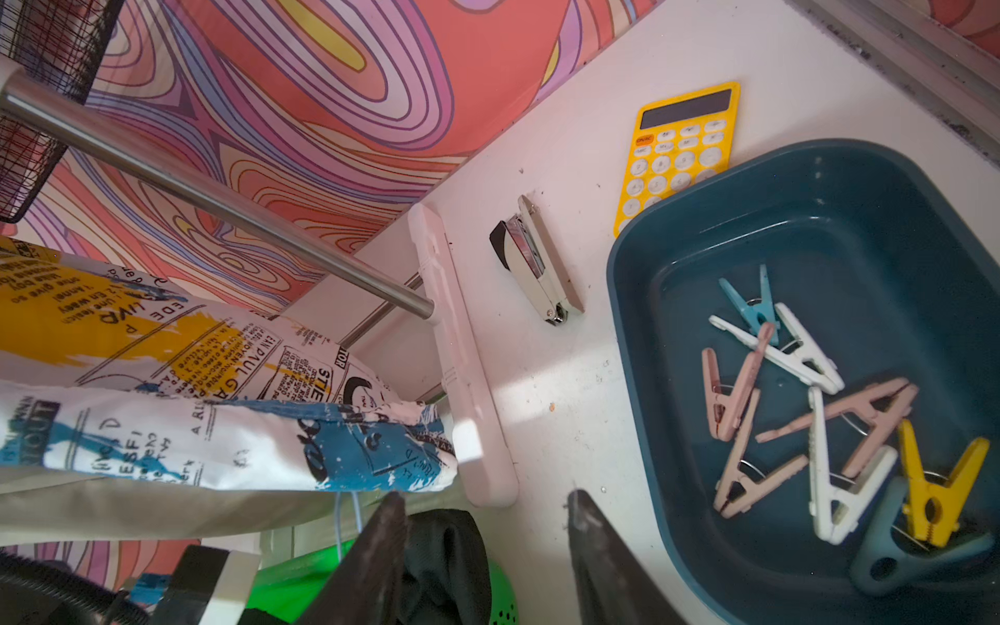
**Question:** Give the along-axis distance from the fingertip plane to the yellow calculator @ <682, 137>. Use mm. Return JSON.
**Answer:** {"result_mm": 298}

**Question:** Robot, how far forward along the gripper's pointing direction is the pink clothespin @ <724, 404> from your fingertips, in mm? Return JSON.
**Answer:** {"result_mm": 128}

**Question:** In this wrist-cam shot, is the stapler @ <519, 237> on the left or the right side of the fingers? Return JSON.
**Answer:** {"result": "right"}

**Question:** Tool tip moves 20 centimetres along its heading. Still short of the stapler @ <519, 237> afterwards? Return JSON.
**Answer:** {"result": true}

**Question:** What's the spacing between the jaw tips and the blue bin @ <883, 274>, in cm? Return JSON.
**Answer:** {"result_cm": 29.0}

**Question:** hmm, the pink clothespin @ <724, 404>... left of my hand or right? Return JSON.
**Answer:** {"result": "right"}

